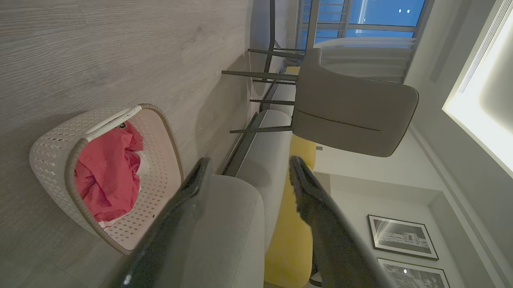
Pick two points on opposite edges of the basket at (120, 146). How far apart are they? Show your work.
True size ≈ 24.7 cm
Endpoints: (69, 216), (151, 105)
Apparent size = √((151 - 69)² + (216 - 105)²) = 138 px
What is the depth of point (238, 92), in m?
1.341
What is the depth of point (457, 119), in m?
2.471
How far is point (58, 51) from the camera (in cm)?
34.9
